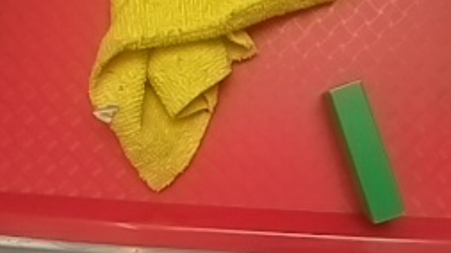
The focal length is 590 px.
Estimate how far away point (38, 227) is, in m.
0.277
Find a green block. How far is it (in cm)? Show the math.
Position in the image: (364, 150)
Edge pixels: (343, 87), (389, 221)
Apparent size = √((389 − 343)² + (221 − 87)²) = 142 px
True size ≈ 6.1 cm
Distance from the camera = focal length × true size ÷ apparent size = 590 × 6.1 ÷ 142 = 25.3 cm
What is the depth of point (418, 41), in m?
0.281
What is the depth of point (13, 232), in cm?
27.8
